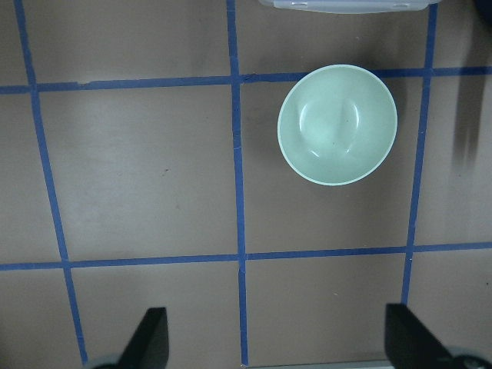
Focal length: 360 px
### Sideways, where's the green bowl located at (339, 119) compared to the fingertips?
right by 4.0 inches

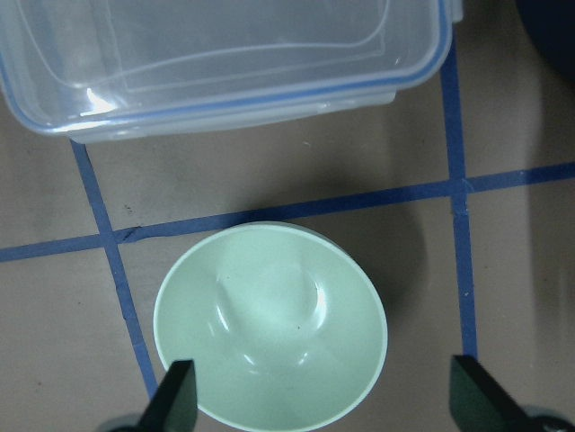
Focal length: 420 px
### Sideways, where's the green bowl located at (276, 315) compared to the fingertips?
left by 0.8 inches

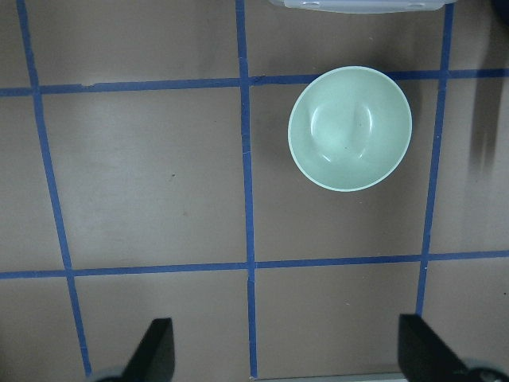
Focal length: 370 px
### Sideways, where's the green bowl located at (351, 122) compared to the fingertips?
right by 4.0 inches

